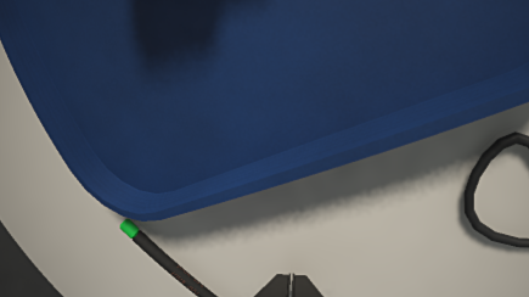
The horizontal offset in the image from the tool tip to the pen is 5.9 cm to the left.
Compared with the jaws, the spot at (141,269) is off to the left.
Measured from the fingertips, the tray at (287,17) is 10.9 cm away.
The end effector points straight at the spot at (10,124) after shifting 17.1 cm to the left and 7.4 cm up.
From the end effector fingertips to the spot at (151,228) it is 7.3 cm.
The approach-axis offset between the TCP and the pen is 1.1 cm.
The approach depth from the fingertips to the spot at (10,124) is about 1.3 cm.
